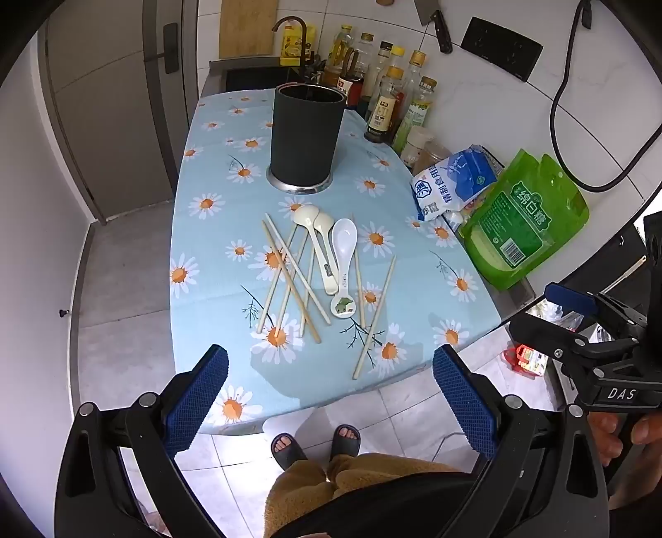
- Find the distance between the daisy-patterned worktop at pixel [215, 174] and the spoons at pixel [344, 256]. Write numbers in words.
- two hundred eighty-seven millimetres
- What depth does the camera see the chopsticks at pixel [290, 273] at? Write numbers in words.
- three hundred thirty millimetres
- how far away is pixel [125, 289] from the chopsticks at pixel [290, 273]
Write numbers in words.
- one thousand three hundred fifty-one millimetres
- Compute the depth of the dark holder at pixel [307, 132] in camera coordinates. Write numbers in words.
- three hundred twenty millimetres
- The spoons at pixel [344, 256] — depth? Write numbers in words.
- three hundred forty-nine millimetres
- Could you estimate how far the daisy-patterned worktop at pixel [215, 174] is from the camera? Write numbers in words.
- four hundred six millimetres
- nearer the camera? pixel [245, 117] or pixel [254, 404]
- pixel [254, 404]
